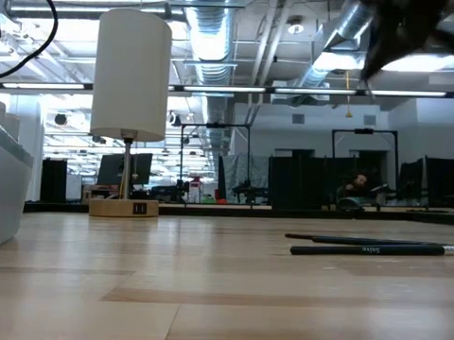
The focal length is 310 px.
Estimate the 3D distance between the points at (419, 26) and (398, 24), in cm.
2.7
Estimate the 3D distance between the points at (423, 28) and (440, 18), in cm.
2.0
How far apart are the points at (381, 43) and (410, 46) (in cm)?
3.3
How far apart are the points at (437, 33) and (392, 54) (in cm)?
5.9
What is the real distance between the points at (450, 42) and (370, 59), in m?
0.098
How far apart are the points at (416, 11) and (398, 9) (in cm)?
8.6
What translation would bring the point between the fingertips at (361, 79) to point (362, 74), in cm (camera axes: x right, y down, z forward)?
-0.4, -0.5, -1.1
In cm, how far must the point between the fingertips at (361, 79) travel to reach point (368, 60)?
2.9
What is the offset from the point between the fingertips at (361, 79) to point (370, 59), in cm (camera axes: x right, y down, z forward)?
-0.2, -1.9, -2.7
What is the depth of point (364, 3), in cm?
35.2
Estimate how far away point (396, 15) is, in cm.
36.6
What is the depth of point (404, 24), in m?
0.386
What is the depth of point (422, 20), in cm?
38.9
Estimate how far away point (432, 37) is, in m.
0.392
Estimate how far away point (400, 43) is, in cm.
38.9
